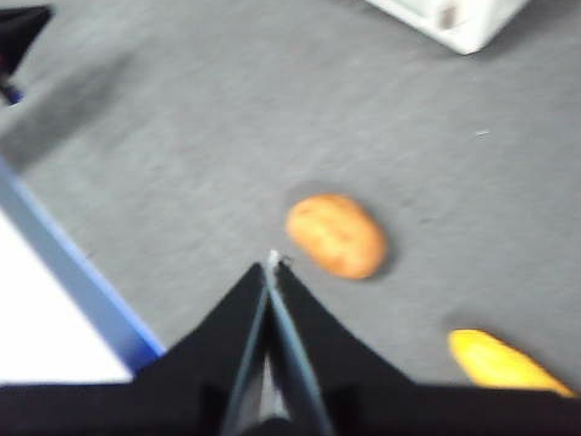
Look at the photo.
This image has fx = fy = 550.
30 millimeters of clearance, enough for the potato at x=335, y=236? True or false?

False

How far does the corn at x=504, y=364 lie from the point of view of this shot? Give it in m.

Approx. 0.425 meters

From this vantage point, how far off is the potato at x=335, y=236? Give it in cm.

Approx. 47.0 centimeters

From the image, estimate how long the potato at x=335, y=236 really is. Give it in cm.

Approx. 9.2 centimeters

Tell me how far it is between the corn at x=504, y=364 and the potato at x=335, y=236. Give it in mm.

Approx. 162 millimeters

